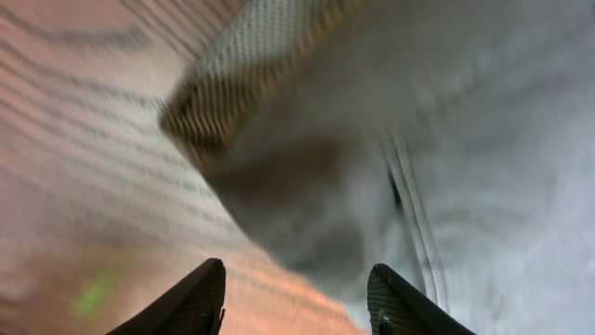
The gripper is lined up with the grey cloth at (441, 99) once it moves forty-seven millimetres to the right and forty-nine millimetres up.
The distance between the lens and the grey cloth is ninety-eight millimetres.
